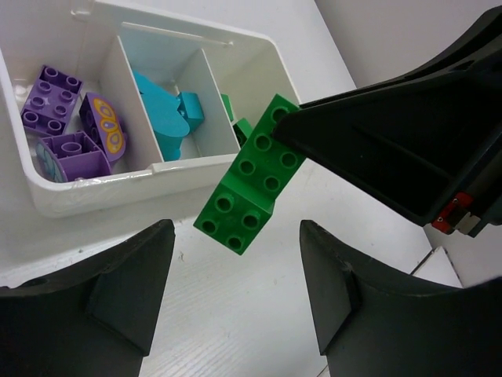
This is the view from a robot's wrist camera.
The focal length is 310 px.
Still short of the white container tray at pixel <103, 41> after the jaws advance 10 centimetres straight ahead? Yes
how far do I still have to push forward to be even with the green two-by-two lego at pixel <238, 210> 0.9 centimetres
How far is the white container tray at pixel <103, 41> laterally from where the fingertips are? Left: 11.8 centimetres
